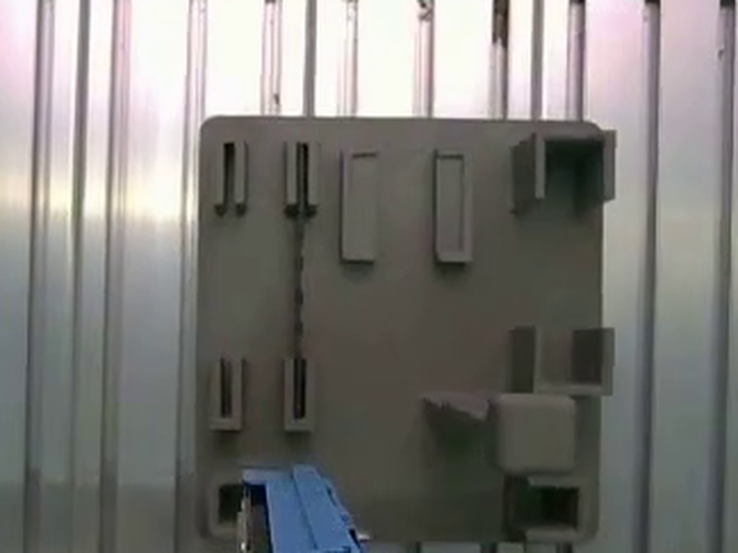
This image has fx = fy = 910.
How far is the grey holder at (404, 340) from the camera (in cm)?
46.9
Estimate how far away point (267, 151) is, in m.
0.465
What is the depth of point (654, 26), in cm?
47.8
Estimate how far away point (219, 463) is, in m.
0.465
